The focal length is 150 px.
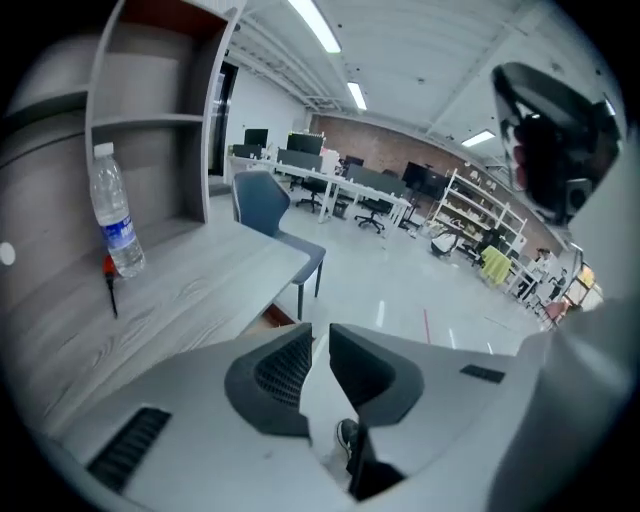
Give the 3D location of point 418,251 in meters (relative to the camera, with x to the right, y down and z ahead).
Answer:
(1.911, -0.010, 2.600)

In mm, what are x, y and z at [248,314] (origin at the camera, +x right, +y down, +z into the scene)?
(-109, 96, 208)

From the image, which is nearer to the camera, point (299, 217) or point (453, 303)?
point (453, 303)

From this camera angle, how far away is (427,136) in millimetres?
3036

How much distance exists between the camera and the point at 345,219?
305.3 centimetres

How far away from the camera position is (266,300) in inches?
9.38

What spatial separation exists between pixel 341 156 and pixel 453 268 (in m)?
4.300

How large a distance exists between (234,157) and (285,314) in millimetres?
3451

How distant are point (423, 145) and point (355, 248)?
3.929 m

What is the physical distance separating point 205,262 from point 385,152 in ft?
16.437

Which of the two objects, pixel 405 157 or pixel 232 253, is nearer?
pixel 232 253

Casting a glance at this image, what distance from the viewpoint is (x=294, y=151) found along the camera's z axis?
6.951 ft

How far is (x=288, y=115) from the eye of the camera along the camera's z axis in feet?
10.860

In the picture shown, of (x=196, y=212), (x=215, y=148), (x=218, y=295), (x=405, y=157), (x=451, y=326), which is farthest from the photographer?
(x=405, y=157)

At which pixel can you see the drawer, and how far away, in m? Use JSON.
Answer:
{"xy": [276, 319], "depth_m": 0.376}

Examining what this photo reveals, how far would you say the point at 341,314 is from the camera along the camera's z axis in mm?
1159

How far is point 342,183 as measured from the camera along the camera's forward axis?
2108mm

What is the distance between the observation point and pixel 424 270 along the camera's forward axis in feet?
6.757
